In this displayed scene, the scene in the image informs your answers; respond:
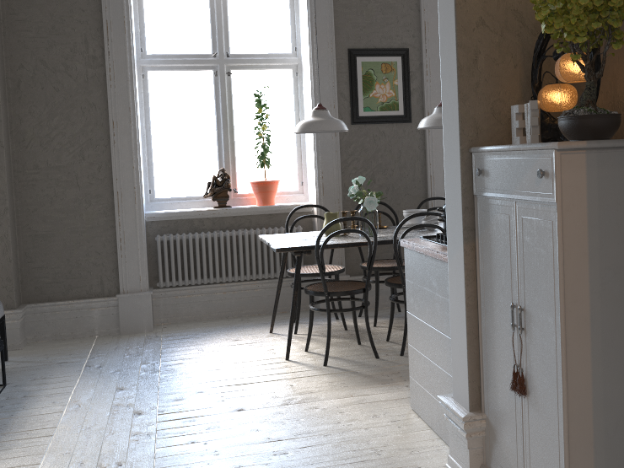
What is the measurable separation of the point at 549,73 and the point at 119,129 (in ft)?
12.5

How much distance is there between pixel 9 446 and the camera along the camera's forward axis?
12.0 feet

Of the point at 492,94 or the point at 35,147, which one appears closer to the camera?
the point at 492,94

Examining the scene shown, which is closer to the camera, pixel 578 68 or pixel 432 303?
pixel 578 68

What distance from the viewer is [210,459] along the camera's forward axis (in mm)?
3308

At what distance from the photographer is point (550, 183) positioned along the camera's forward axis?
2.16 metres

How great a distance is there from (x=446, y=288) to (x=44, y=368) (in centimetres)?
303

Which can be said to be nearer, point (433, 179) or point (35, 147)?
point (35, 147)

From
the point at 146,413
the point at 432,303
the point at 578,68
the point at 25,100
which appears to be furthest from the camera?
the point at 25,100

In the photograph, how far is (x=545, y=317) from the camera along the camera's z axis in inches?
89.2

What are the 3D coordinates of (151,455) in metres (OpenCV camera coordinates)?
(-0.70, 0.97, 3.39)

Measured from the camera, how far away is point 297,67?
20.9 feet

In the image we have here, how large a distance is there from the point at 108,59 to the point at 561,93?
406 centimetres

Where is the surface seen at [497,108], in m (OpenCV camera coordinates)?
(0.69, -0.47, 2.74)

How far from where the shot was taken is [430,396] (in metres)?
3.45

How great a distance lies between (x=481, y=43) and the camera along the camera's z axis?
2707 millimetres

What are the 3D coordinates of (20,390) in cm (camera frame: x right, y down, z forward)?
(-169, 91, 454)

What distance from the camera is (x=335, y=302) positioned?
6136mm

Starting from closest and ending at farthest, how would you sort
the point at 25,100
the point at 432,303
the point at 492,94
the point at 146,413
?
the point at 492,94
the point at 432,303
the point at 146,413
the point at 25,100

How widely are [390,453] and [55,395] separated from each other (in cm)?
213

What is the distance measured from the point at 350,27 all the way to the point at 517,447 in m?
4.25

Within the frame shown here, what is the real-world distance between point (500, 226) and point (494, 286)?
0.75ft

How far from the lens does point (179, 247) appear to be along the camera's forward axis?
604cm
